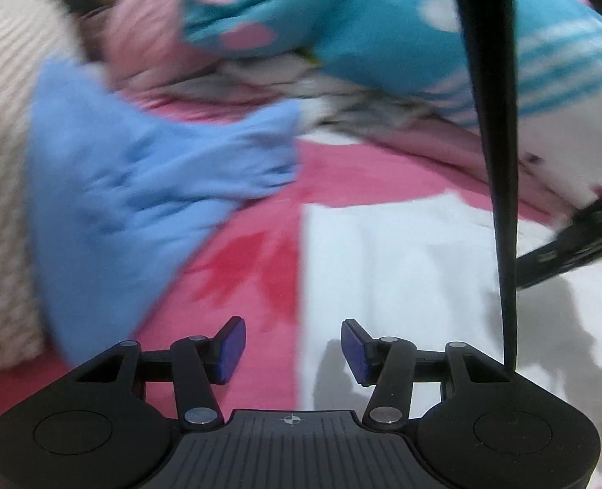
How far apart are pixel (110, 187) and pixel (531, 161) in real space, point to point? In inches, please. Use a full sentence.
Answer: Between pixel (110, 187) and pixel (531, 161), the distance is 16.5 inches.
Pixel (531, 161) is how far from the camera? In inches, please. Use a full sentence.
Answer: Seen from the camera, pixel (531, 161) lies at a depth of 10.8 inches.
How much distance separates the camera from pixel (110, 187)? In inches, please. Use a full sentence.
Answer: Pixel (110, 187) lies at roughly 7.6 inches from the camera.
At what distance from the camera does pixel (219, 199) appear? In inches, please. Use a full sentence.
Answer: From the viewpoint of this photo, pixel (219, 199) is 9.7 inches away.
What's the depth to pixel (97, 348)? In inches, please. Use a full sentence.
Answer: In this image, the depth of pixel (97, 348) is roughly 5.8 inches.
